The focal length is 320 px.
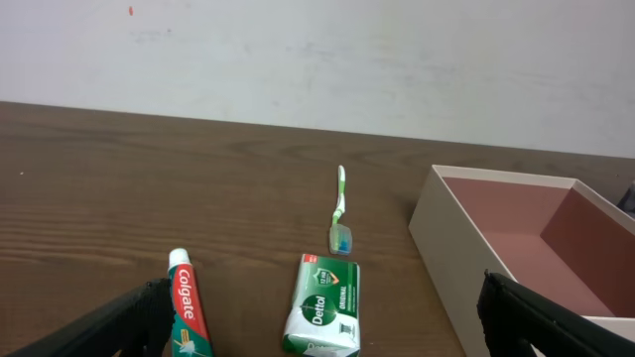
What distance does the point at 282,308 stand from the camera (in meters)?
0.281

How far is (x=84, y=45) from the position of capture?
0.511 meters

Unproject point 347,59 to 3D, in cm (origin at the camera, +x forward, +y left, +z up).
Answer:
(56.1, -4.7, 20.8)

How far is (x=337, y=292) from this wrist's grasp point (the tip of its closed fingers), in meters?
0.184

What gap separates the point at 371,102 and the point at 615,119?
537 millimetres

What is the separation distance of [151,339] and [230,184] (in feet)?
1.165

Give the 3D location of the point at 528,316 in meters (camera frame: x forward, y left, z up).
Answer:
(0.074, -0.048, -0.032)

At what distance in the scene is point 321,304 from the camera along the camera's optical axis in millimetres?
256

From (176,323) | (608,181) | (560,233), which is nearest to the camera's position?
(176,323)

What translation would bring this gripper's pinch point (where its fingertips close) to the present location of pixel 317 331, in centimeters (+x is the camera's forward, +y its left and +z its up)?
(14.2, 0.1, -7.9)

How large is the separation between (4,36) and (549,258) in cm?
83.6

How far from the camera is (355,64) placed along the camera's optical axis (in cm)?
56.7

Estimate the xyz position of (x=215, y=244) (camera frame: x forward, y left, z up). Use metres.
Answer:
(0.336, 0.109, -0.068)

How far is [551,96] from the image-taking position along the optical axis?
25.04 inches

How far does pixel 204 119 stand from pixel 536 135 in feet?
2.236

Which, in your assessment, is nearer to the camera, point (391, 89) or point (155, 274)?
point (155, 274)

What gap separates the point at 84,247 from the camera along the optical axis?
0.307 meters

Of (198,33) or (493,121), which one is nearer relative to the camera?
(198,33)

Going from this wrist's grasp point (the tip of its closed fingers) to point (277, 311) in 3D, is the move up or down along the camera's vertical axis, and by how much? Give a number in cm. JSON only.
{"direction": "down", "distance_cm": 8.1}

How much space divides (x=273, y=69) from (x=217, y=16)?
118 mm

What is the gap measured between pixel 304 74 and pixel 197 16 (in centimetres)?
19.1

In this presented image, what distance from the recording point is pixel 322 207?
1.365ft

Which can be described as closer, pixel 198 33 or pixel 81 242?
pixel 81 242

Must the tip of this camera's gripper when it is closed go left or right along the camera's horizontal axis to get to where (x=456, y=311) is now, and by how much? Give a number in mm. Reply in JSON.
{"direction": "right", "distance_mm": 122}

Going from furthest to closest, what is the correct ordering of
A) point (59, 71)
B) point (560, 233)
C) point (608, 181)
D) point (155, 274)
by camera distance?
point (608, 181) > point (59, 71) > point (560, 233) > point (155, 274)

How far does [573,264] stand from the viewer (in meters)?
0.373

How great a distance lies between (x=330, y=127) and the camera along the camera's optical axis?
0.630 metres
